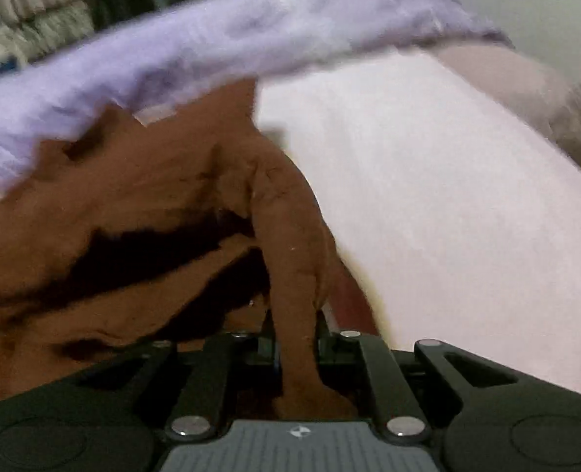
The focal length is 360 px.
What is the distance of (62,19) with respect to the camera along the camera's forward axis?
1.710 m

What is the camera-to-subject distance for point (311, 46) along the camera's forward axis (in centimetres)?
49.8

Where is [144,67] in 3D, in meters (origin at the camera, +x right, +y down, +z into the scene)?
(-0.230, -0.264, 0.503)

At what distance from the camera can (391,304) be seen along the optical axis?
21.5 cm

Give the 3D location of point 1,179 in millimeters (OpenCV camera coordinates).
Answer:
(-517, -100, 498)

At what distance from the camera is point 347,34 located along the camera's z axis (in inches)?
19.82

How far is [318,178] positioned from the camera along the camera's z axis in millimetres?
321

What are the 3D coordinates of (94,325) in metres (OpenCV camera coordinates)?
(-0.117, 0.053, 0.192)

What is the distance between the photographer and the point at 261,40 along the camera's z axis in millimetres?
513

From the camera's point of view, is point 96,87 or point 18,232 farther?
point 96,87

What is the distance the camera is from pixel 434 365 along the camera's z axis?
7.7 centimetres

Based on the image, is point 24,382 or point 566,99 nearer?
point 24,382

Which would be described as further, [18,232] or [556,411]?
[18,232]

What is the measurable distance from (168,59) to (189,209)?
410 mm

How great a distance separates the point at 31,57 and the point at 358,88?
7.825 feet

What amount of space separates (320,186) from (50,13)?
2.475 metres

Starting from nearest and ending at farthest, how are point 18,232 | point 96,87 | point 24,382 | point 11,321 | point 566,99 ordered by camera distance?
point 24,382
point 11,321
point 18,232
point 566,99
point 96,87

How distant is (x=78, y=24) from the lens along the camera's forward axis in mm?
1791

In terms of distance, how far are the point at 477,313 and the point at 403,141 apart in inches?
7.75

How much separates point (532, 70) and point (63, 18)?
250.8 cm

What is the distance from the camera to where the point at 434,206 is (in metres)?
0.268

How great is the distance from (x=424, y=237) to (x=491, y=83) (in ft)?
1.047

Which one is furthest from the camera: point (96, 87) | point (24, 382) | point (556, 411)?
point (96, 87)
